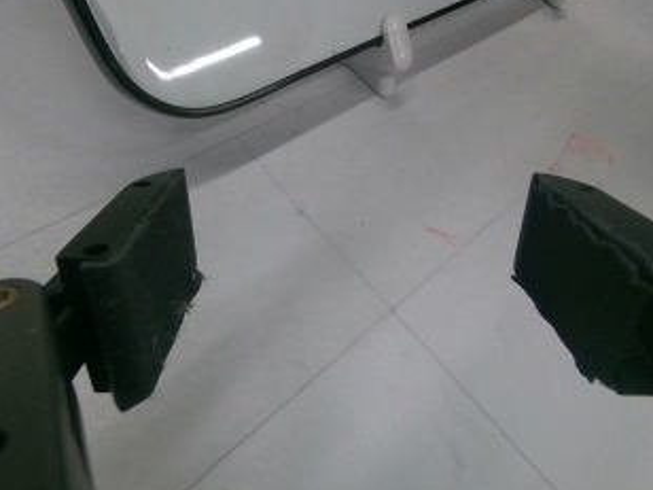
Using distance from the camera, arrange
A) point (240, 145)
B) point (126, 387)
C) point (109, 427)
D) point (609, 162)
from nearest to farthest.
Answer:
point (126, 387) → point (109, 427) → point (240, 145) → point (609, 162)

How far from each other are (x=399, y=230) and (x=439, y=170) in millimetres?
40

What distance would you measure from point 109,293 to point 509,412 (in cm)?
13.7

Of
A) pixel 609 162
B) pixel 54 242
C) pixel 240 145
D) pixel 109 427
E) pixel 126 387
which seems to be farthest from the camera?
pixel 609 162

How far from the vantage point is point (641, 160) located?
24.3 centimetres

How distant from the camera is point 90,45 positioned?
13.2 centimetres

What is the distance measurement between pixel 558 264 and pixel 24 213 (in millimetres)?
157

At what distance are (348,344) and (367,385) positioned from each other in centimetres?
1.4

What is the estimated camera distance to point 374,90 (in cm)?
21.8

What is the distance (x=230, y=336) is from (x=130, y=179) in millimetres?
69

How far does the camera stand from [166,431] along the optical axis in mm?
129

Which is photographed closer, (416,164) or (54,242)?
(54,242)

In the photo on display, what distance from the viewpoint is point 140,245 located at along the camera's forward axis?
0.266 ft

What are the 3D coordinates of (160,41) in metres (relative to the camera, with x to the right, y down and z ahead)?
(-0.050, -0.061, 0.138)

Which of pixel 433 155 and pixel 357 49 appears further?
pixel 433 155

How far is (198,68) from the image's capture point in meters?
0.147

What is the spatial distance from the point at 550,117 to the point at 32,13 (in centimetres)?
24.8

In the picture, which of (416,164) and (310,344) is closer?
(310,344)

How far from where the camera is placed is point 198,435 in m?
0.130

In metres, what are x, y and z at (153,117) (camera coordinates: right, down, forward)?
(-0.068, -0.050, 0.181)

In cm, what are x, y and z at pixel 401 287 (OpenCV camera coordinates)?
(2.8, 1.6, 17.0)

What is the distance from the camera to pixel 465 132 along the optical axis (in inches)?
8.65

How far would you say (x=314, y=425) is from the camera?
139 millimetres
